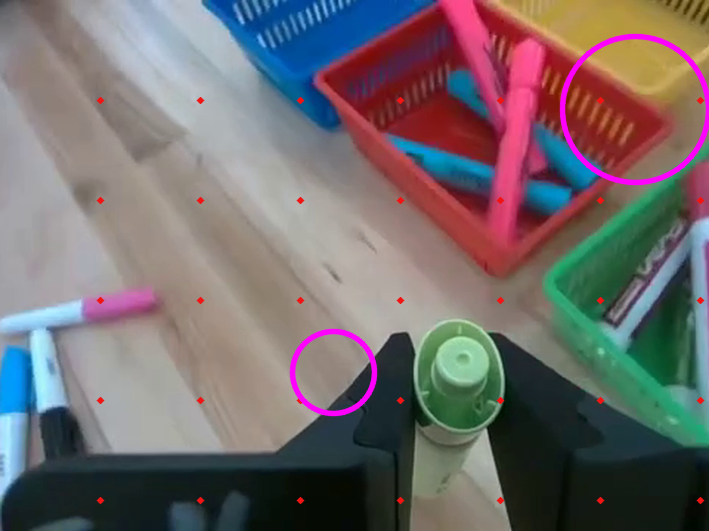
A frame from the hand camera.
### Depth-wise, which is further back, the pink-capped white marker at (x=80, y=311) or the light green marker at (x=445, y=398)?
the pink-capped white marker

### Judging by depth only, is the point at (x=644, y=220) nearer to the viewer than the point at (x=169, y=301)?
yes

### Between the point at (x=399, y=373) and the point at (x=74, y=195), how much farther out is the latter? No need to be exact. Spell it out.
twenty-five centimetres

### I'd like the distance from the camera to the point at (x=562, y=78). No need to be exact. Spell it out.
twenty-five centimetres

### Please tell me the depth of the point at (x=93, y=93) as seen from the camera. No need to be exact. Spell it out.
thirty-eight centimetres

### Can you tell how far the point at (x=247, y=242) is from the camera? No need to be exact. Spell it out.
twenty-nine centimetres

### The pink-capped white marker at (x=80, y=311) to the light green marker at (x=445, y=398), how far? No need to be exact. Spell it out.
twenty-five centimetres

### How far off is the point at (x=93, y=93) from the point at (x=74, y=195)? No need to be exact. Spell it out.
ten centimetres

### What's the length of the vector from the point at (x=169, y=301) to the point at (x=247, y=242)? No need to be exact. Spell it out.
five centimetres

